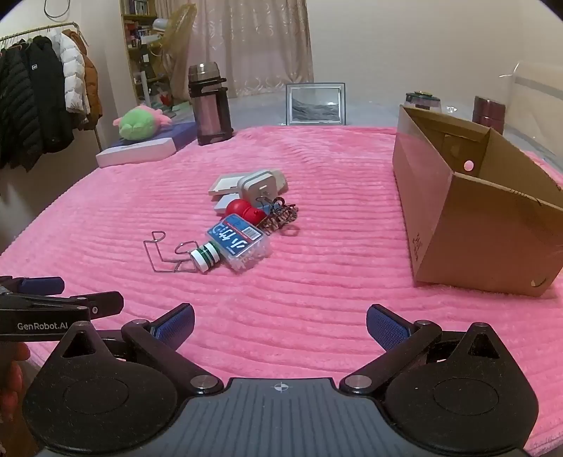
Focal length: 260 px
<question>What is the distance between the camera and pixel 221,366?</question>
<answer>About 22.0 centimetres.</answer>
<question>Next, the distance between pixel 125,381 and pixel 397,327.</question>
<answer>The distance is about 10.0 centimetres.</answer>
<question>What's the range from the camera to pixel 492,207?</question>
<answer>I'd estimate 17.9 centimetres.</answer>
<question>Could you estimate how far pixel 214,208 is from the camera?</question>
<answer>Estimated at 44.6 centimetres.</answer>
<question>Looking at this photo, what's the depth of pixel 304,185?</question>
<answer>Its depth is about 49.0 centimetres.</answer>
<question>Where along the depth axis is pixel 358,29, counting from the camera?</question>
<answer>101.4 centimetres, roughly.</answer>
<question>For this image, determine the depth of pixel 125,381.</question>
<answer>It's about 4.9 centimetres away.</answer>
